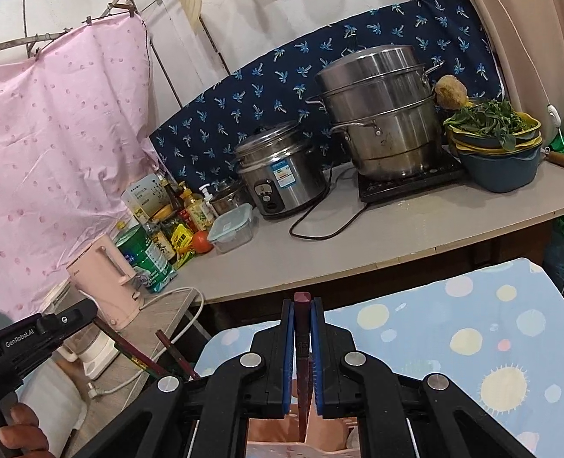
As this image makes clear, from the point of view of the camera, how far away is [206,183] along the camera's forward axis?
3.970 ft

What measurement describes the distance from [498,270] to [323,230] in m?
0.412

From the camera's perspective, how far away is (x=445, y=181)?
0.562 m

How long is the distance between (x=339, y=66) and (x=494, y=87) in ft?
1.850

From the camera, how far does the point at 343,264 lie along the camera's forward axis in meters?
0.503

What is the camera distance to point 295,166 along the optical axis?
75.1 centimetres

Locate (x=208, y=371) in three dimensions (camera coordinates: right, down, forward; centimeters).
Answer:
(-15.2, 28.0, 46.2)

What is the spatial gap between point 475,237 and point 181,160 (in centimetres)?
115.6

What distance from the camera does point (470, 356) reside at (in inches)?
9.68

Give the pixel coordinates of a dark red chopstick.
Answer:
(301, 366)

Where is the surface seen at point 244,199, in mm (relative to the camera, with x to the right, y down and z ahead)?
(-145, -111, 1014)

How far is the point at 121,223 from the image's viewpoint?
909 mm

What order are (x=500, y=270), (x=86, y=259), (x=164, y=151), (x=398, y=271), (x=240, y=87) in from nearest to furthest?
(x=500, y=270)
(x=398, y=271)
(x=86, y=259)
(x=240, y=87)
(x=164, y=151)

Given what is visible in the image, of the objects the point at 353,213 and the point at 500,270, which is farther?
the point at 353,213

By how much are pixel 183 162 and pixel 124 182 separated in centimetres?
28.9

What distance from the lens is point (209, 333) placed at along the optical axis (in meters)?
0.747

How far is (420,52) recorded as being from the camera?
68.2 cm

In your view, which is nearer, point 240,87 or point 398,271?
point 398,271
